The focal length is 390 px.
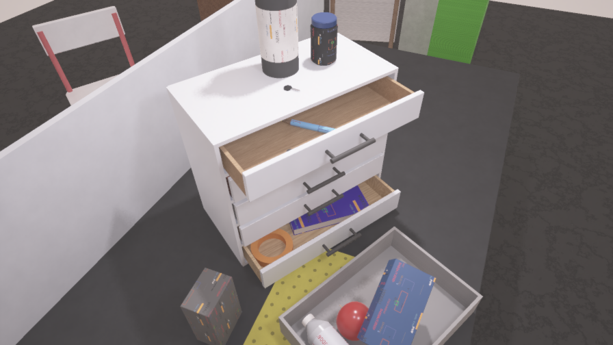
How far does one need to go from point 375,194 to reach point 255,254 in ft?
1.349

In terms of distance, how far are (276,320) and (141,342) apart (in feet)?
1.022

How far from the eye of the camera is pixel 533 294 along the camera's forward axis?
1.818 meters

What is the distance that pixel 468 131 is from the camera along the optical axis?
1415 mm

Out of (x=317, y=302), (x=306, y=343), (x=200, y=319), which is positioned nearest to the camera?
(x=200, y=319)

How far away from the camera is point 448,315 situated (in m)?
0.924

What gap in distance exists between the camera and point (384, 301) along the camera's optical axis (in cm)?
79.1

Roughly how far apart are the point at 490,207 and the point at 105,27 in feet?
7.136

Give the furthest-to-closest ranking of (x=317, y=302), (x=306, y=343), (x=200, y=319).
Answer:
(x=317, y=302)
(x=306, y=343)
(x=200, y=319)

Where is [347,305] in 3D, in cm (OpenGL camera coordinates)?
(9.2, -29.5, -86.7)

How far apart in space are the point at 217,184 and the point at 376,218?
48.4cm

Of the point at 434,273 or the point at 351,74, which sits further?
the point at 434,273

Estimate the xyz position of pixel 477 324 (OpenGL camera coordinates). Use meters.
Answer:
(0.755, -0.668, -1.723)

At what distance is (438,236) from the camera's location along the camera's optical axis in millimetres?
1090

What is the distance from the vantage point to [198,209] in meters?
1.176

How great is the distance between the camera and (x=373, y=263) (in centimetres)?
102.9

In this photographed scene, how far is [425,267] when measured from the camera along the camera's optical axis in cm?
98.8

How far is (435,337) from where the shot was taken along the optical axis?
2.911ft

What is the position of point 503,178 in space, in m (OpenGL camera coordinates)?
(1.185, -0.035, -2.355)

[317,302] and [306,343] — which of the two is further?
[317,302]

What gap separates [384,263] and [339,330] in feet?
0.791

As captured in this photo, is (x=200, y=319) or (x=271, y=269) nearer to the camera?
(x=200, y=319)

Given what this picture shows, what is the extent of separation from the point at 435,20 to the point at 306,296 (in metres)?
2.069
